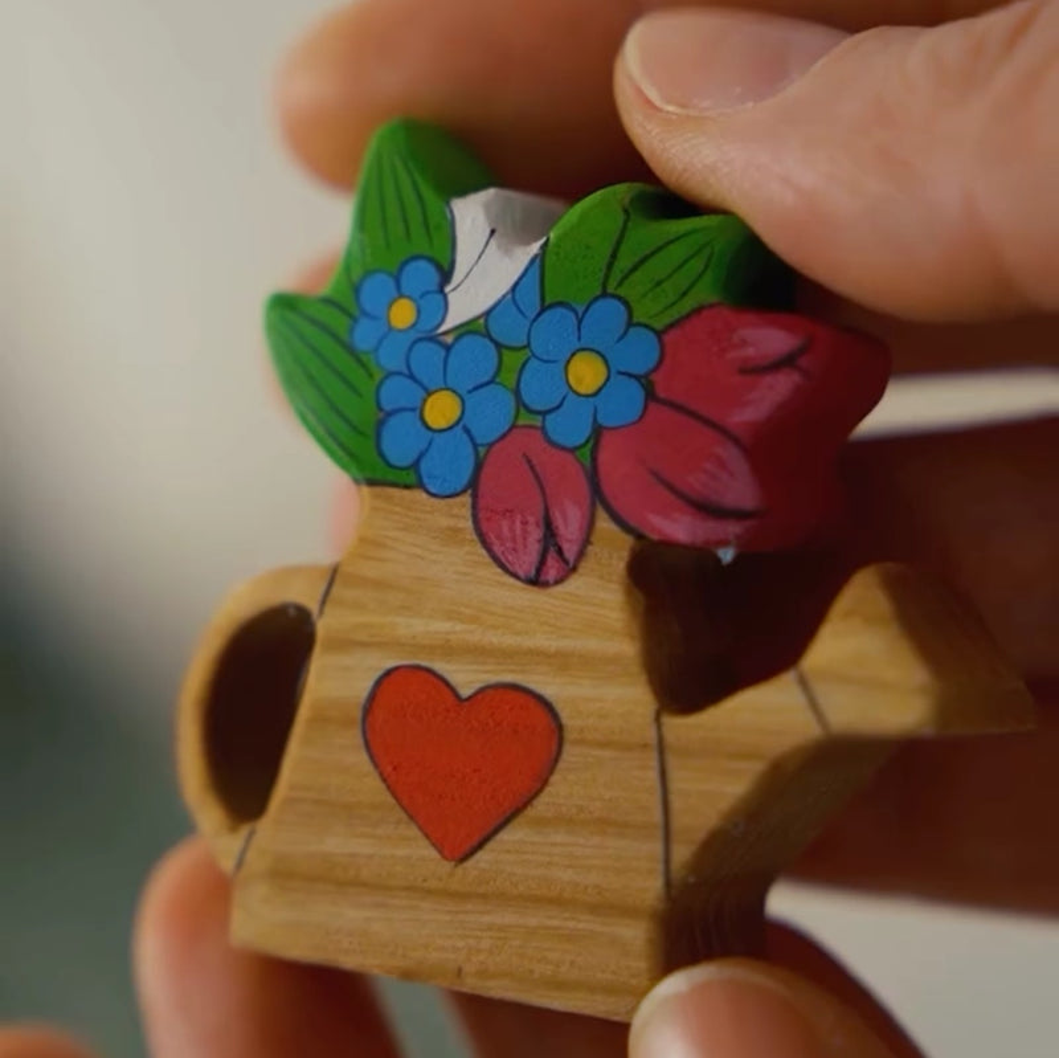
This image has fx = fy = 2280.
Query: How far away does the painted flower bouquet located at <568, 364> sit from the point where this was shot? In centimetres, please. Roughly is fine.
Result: Approx. 15 cm.
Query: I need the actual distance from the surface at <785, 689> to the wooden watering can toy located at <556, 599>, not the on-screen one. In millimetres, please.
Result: Approx. 18 mm.
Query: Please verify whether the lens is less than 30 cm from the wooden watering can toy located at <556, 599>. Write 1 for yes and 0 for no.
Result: 1
